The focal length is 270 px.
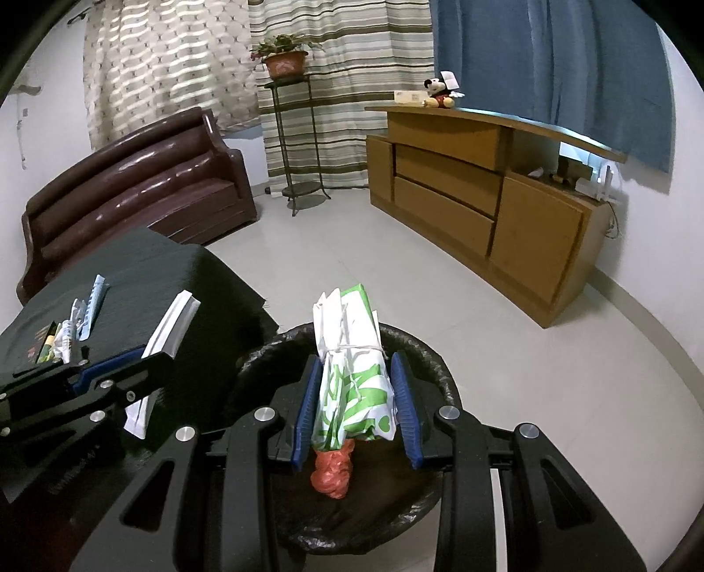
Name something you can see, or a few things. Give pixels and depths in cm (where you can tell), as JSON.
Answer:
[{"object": "bulkier white-and-green bag", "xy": [352, 374], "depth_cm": 10.6}, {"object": "crumpled red bag", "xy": [333, 473]}, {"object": "black-lined bin", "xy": [423, 352], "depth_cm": 25.2}]

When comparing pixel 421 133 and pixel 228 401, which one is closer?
pixel 228 401

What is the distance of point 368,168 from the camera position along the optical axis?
1.56m

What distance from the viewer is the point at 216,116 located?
162.3 cm

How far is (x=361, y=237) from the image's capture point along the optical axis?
56.90 inches

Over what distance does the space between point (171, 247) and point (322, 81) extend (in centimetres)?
184.7

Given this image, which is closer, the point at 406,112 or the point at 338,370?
the point at 338,370

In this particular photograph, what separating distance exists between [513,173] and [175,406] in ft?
3.29

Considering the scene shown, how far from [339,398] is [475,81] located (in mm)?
1686

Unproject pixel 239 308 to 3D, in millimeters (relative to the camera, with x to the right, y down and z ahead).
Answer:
(-150, 14, 324)

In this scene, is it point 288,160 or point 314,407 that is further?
point 288,160

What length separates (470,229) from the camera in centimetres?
102.9

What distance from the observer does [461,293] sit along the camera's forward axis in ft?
3.42

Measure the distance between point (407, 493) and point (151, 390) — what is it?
20.3cm

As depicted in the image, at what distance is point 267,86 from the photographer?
4.201 ft

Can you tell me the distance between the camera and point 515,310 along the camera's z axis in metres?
0.93

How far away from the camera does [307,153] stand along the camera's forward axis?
1.80 meters

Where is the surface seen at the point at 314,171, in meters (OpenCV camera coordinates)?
(-0.321, -0.964, 1.899)
